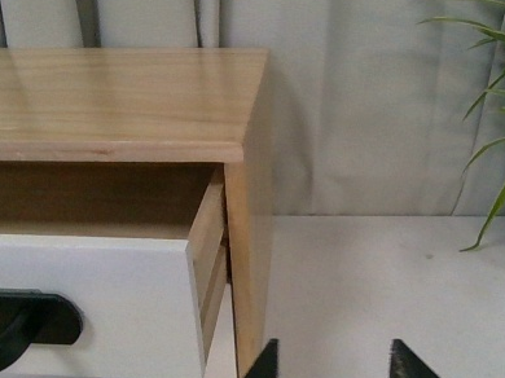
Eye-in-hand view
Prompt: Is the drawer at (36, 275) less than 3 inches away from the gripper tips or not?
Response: no

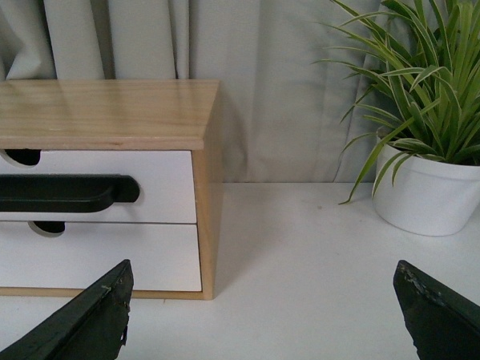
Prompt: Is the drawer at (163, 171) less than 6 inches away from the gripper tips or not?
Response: no

